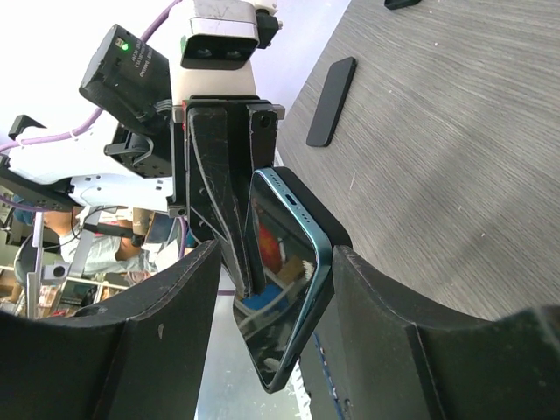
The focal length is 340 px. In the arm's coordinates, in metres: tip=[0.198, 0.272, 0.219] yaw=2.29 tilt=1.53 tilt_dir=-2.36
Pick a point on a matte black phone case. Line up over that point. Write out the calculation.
Matte black phone case: pixel (331, 227)
Spot straight below the gripper: (524, 327)
Error right in the image ≈ 0.015 m, after correcting for the viewing angle (in raw pixels, the point is left of the landing spot)
Error up in the image ≈ 0.012 m
Image right, in the arm's axes = (cos(yaw), sin(yaw)) = (cos(2.29), sin(2.29)) = (-0.659, 0.752)
Image up, in the arm's axes = (-sin(yaw), cos(yaw)) = (-0.752, -0.659)
Move = error right × image right + error up × image up = 0.015 × (-0.659, 0.752) + 0.012 × (-0.752, -0.659) = (-0.019, 0.003) m
Goal = tip + move = (0.198, 0.272) + (-0.019, 0.003) = (0.179, 0.275) m
Distance to move = √((-0.019)² + 0.003²) = 0.019 m
Lined up before moving (within 0.02 m)? 0.019 < 0.02, so yes
